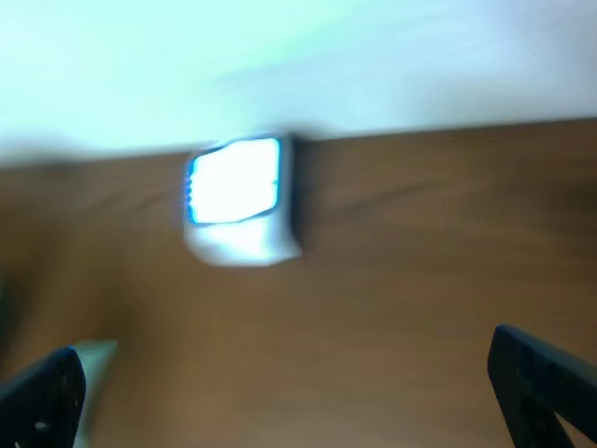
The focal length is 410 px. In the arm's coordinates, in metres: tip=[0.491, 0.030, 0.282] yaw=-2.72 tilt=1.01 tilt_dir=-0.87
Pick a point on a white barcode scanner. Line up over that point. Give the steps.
White barcode scanner: pixel (236, 222)
Where the gripper would land: (415, 429)
Error right in the picture: about -0.136 m
Error up in the picture: about 0.186 m
Picture right, in the arm's axes = (cos(yaw), sin(yaw)) = (cos(-2.72), sin(-2.72)) = (-0.912, -0.409)
Picture up, in the arm's axes = (-sin(yaw), cos(yaw)) = (0.409, -0.912)
Move = error right * picture right + error up * picture up = -0.136 * (-0.912, -0.409) + 0.186 * (0.409, -0.912) = (0.200, -0.114) m
Target = tip + move = (0.491, 0.030) + (0.200, -0.114) = (0.691, -0.084) m
Distance to move = sqrt(0.200^2 + (-0.114)^2) = 0.230 m
Lined up before moving (within 0.02 m)? 0.230 >= 0.02, so no
